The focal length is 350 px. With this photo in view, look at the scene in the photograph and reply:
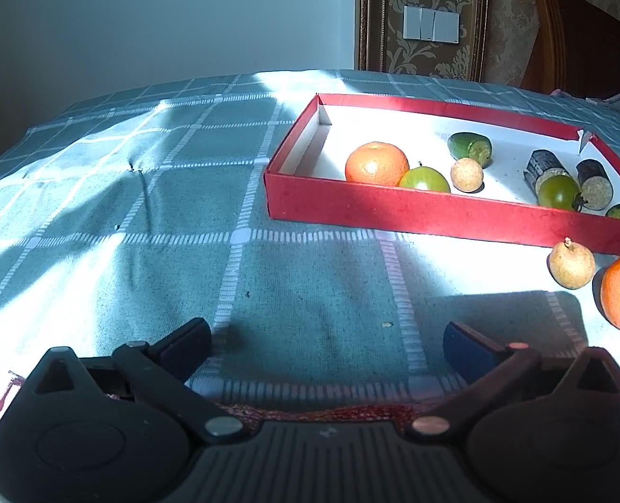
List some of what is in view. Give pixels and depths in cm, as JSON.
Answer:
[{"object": "green fruit", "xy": [425, 179], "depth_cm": 20.1}, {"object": "red tray", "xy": [432, 216], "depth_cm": 19.7}, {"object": "tan longan", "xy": [570, 264], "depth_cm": 15.8}, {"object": "wooden chair", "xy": [584, 44], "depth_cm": 78.7}]

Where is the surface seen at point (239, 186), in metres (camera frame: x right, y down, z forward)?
(-0.053, -0.049, 0.260)

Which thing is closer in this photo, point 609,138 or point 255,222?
point 255,222

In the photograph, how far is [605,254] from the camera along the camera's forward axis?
0.614ft

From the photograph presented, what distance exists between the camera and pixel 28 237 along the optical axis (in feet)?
0.724

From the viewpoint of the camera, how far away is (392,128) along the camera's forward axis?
336 millimetres

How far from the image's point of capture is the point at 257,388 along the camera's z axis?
0.442ft

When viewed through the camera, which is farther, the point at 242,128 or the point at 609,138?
the point at 609,138

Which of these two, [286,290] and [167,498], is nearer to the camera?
[167,498]

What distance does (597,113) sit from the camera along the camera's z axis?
517 mm

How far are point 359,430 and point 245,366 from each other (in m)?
0.095

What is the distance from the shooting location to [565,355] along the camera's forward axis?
13.4 centimetres

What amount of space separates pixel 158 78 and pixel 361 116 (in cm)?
63.4

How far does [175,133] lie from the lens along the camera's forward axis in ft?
1.180

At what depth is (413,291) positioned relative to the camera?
6.92 inches

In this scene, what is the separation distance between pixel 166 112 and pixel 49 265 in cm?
30.7

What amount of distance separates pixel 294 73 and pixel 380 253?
0.484 m

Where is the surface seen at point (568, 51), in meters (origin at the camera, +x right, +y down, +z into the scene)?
(0.831, -0.645, 0.776)
